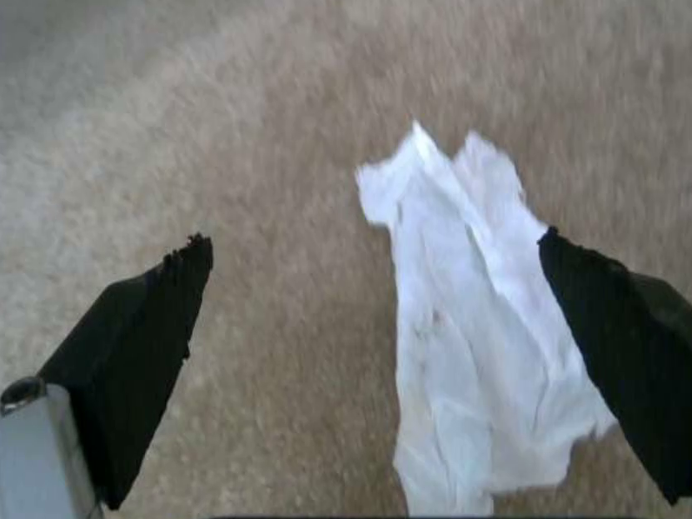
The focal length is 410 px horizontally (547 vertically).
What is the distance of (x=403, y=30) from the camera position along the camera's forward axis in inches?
8.49

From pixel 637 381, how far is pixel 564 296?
29 mm

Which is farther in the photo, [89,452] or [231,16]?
[231,16]

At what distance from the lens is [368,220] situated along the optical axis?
18.8 cm

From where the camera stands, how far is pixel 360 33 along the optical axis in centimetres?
22.1

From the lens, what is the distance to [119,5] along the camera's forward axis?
26.7 cm

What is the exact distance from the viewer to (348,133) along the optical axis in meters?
0.204

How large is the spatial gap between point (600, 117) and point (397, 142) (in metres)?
0.091

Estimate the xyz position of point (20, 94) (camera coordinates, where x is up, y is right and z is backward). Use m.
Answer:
(0.078, -0.206, -0.253)

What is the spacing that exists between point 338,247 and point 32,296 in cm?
16.8

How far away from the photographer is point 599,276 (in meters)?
0.099

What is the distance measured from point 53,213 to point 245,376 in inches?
5.61

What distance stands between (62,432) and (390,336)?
0.412 ft

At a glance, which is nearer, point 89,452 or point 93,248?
point 89,452

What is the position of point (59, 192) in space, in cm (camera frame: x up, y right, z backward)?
(2.9, -16.4, -23.0)

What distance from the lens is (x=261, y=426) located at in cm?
17.3

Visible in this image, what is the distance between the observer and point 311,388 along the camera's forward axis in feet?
0.568

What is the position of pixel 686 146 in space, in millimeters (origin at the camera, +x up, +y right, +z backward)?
(36, 143, -169)

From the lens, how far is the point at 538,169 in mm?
179

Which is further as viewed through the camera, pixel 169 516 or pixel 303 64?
pixel 303 64

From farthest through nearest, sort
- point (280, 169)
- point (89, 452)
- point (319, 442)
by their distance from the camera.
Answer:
1. point (280, 169)
2. point (319, 442)
3. point (89, 452)

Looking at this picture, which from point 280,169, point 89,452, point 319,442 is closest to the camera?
point 89,452

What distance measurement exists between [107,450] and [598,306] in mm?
110
